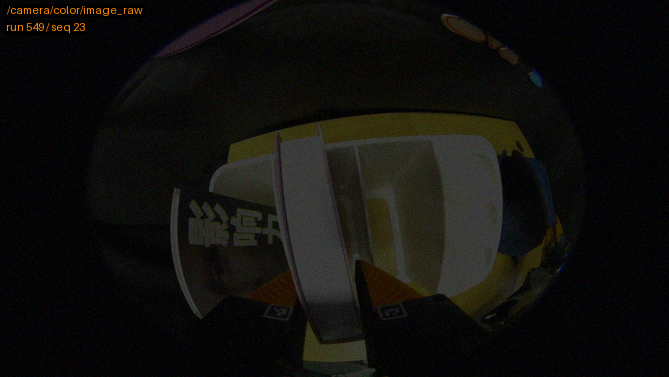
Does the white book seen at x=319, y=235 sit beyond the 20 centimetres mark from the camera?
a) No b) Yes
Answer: a)
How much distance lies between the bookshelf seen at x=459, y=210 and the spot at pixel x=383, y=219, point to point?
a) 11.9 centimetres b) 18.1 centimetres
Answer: b)
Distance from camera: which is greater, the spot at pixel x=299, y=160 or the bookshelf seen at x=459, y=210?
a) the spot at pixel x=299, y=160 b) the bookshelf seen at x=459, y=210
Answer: b)
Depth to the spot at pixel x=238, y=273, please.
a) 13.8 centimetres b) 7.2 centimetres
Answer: a)
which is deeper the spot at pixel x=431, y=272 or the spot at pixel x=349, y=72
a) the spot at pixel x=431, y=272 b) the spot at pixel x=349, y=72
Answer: b)
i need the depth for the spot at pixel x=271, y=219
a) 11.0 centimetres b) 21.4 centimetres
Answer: b)
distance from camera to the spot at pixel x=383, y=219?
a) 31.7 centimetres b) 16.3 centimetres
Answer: a)
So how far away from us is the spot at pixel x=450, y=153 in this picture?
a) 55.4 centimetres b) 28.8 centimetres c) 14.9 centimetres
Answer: c)
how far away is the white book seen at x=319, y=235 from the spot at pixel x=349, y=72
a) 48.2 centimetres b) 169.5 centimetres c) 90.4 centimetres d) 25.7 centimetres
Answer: d)
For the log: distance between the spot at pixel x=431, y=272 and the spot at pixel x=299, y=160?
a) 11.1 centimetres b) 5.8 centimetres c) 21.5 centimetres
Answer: c)
